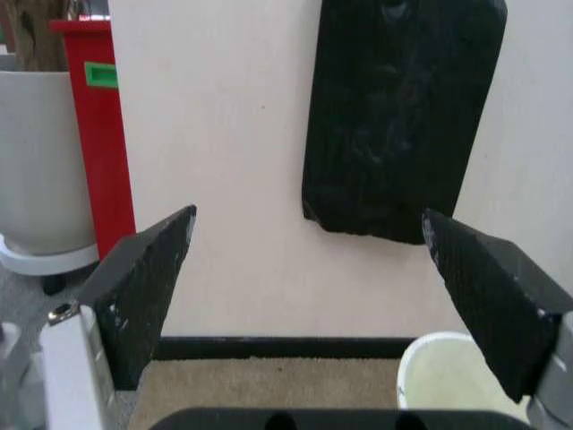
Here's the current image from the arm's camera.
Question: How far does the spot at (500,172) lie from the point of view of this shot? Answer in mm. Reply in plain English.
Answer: In camera coordinates, the spot at (500,172) has a depth of 649mm.

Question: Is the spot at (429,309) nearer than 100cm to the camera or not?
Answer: yes

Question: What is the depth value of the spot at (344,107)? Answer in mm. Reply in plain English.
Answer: In this image, the depth of the spot at (344,107) is roughly 547mm.

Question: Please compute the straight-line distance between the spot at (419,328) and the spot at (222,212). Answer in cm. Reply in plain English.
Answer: The real-world distance between the spot at (419,328) and the spot at (222,212) is approximately 56.5cm.

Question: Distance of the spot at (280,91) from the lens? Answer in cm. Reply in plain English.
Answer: The spot at (280,91) lies at roughly 57.7cm from the camera.

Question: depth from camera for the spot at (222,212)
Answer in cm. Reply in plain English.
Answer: The spot at (222,212) sits 64.7cm from the camera.

